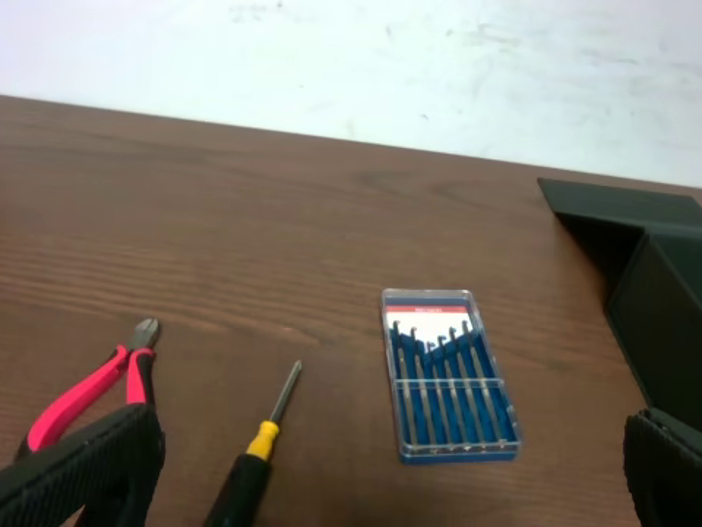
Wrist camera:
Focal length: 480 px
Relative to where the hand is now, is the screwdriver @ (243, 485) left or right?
left
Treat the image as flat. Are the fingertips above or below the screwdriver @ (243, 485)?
above
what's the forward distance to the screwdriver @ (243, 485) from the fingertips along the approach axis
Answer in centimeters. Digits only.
8.6
